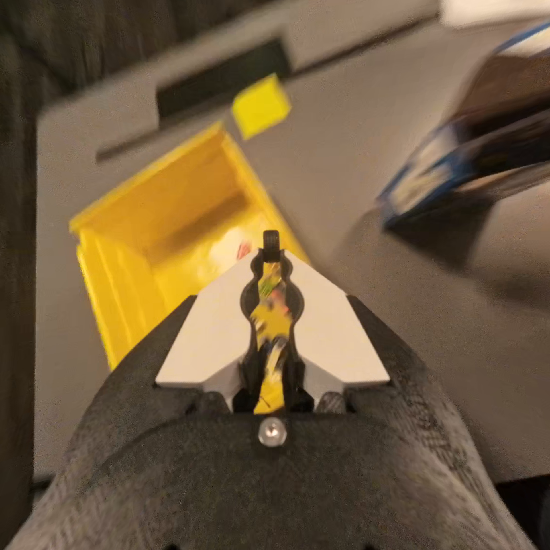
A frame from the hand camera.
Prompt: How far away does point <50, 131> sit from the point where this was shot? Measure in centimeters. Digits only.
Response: 47.2

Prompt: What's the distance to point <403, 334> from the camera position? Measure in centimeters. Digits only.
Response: 27.3

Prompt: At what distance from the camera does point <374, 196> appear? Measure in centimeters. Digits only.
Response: 31.6

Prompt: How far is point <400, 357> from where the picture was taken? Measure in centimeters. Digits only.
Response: 7.1

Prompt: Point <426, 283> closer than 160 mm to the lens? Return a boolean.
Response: false

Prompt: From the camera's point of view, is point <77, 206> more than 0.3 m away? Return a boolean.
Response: true

